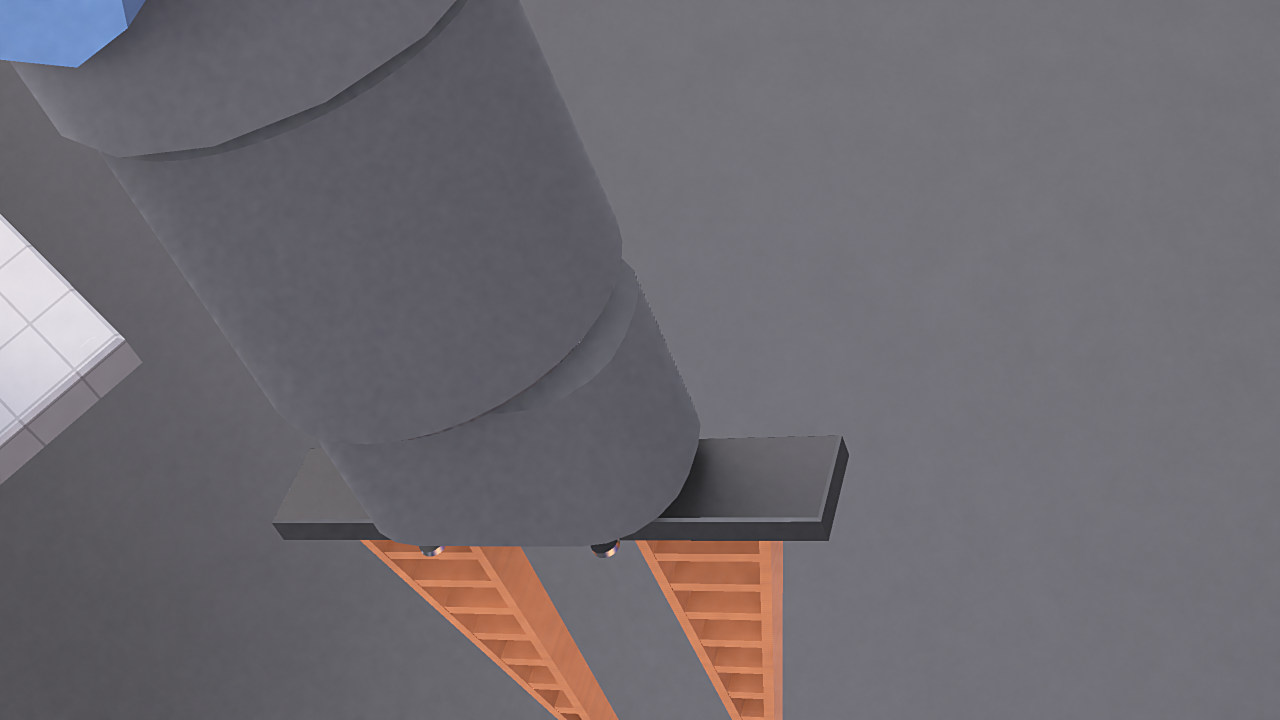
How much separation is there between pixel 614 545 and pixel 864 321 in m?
1.361

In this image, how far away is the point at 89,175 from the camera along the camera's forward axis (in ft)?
5.541

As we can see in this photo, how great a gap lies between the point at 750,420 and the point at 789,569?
0.149m

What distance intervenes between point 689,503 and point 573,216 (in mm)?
61

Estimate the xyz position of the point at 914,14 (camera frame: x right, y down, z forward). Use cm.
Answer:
(28.9, -36.4, 175.4)

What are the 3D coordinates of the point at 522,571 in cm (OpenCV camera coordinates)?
(-2.3, 4.1, 32.3)

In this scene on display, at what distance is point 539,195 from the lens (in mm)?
236

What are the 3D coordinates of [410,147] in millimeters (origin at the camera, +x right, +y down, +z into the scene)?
(-30, -28, 217)

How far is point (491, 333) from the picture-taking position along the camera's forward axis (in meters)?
0.237

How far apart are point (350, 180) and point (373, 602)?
1.342 m

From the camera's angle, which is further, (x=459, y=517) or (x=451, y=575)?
(x=451, y=575)

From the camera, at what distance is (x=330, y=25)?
0.660ft

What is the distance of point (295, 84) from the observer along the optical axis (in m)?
0.203

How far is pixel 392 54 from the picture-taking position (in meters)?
0.208

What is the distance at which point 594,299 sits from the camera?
0.250 meters

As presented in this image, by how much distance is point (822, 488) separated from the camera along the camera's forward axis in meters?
0.273

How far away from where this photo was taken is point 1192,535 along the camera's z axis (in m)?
1.537

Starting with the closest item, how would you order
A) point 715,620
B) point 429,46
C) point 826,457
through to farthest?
1. point 429,46
2. point 826,457
3. point 715,620

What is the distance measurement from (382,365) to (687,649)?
1294 millimetres

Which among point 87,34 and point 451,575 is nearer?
point 87,34

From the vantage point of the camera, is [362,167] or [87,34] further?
[362,167]

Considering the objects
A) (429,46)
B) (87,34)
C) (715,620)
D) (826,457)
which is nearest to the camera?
(87,34)

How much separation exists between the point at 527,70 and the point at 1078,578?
1376 mm
